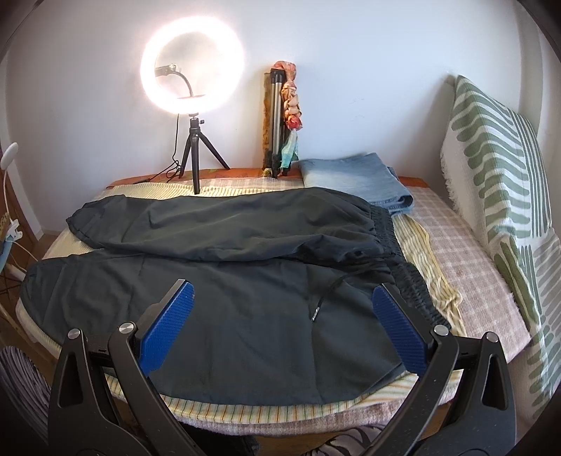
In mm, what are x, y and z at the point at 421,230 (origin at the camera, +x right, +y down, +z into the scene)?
(312, 18, 411)

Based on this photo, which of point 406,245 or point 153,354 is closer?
point 153,354

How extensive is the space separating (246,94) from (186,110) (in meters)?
0.175

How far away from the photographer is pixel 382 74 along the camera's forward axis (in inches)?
18.54

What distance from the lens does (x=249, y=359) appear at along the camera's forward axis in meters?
0.212

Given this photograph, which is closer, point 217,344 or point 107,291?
point 217,344

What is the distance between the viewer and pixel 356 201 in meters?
0.415

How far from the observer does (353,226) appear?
1.152ft

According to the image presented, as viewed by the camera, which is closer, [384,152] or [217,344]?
[217,344]

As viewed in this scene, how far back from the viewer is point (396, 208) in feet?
1.447

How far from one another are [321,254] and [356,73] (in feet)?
1.704

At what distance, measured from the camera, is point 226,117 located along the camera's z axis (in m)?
0.570

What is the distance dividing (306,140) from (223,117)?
25.7cm

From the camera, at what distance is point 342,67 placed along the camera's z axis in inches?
18.61

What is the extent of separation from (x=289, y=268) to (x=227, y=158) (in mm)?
469

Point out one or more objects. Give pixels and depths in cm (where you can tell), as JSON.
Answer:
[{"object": "drawstring", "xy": [320, 302], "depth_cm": 26.7}, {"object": "waistband", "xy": [417, 291], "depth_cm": 25.0}, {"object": "patterned cushion", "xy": [501, 196]}]

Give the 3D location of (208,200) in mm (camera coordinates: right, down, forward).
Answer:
(-169, -50, 479)

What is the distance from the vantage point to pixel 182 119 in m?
0.564
